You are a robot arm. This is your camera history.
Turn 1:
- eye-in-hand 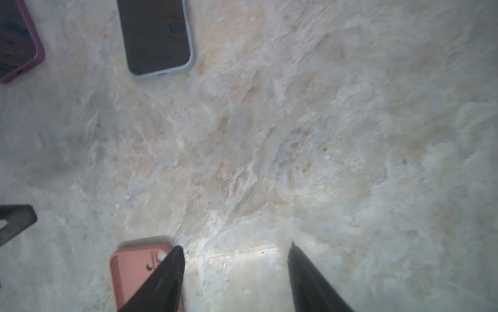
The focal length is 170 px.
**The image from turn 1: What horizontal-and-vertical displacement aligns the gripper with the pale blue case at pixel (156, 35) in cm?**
8.0cm to the left and 11.1cm up.

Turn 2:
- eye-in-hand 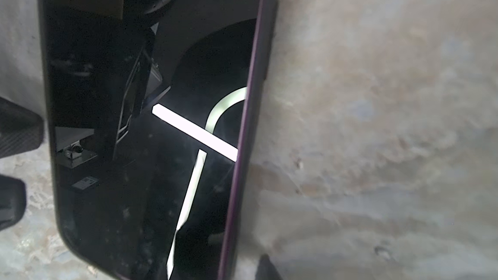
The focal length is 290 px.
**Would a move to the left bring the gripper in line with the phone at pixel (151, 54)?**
Yes.

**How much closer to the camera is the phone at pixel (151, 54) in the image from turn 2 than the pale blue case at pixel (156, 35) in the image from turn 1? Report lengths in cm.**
9.5cm.

